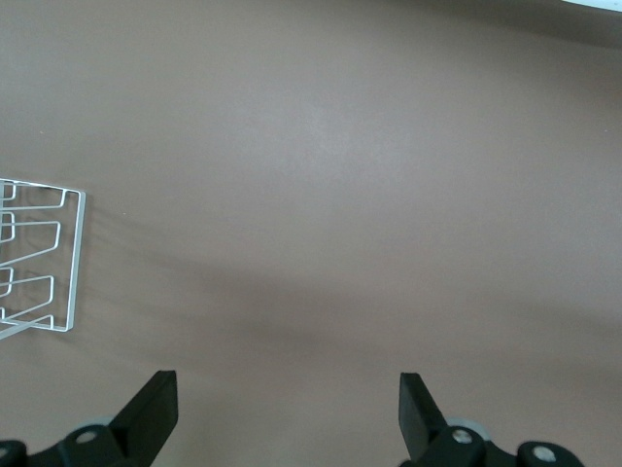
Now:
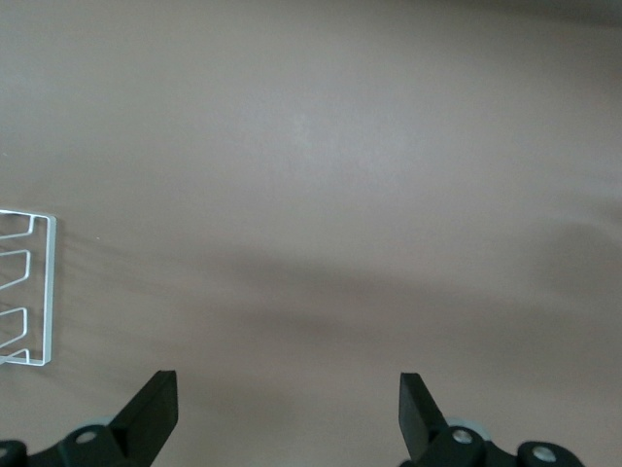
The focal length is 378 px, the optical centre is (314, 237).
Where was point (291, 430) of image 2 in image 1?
[295, 399]
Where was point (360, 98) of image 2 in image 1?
[372, 97]
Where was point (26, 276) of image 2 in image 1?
[55, 246]
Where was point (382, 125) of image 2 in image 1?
[391, 122]
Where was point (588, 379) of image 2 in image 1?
[565, 358]
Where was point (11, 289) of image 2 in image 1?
[39, 258]
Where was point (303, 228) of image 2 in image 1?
[316, 211]
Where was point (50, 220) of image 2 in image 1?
[80, 195]
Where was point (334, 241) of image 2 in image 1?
[343, 225]
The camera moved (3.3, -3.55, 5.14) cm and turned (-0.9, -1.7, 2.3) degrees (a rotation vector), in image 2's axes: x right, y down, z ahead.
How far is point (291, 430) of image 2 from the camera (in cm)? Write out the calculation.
In image 1: (295, 399)
Lens distortion: small
With the camera's turn undone = (295, 399) rotated by (0.9, 1.7, -2.3) degrees = (313, 392)
Shift in y = 392 - 430 = -38 px
Pixels from centre = 392 - 237 = 155 px
Depth = (focal length * move down - pixels from centre * move ahead) / shift = (378 * (-3.55) - 155 * 5.14) / (-38) = (-1341.9 - 796.7) / (-38) = -2138.6 / (-38) = 56.3 cm
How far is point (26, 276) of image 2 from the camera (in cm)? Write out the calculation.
In image 1: (55, 246)
Lens distortion: small
With the camera's turn undone = (55, 246) rotated by (0.9, 1.7, -2.3) degrees = (72, 250)
Shift in x = 72 - 26 = 46 px
Pixels from centre = 72 - 314 = -242 px
Depth = (focal length * move right - pixels from centre * move ahead) / shift = (378 * 3.3 - (-242) * 5.14) / 46 = (1247.4 - (-1243.88)) / 46 = 2491.28 / 46 = 54.2 cm
